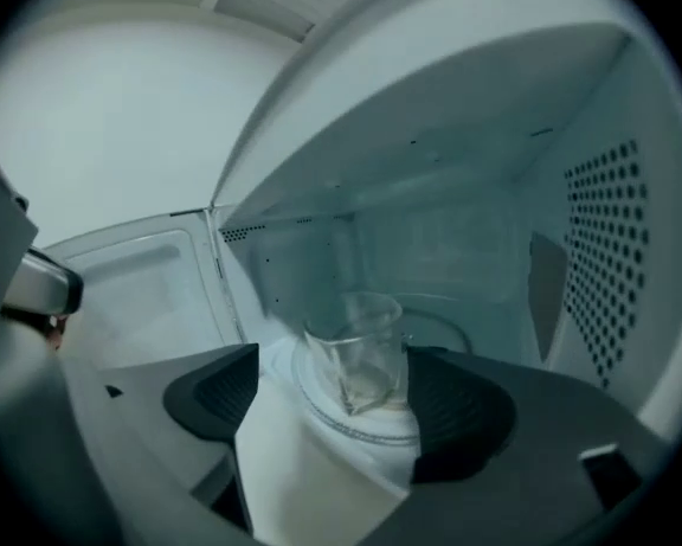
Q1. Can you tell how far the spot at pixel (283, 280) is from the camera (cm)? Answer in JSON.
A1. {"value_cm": 24.7}

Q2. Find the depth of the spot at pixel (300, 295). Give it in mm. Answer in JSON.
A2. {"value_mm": 272}

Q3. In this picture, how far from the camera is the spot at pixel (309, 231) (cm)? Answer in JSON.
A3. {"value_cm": 27.1}

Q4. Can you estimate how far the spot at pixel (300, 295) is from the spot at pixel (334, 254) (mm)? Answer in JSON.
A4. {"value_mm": 98}

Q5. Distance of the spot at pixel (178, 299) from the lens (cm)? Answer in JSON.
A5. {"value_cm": 15.8}

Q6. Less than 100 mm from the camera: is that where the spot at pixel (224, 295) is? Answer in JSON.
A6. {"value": false}

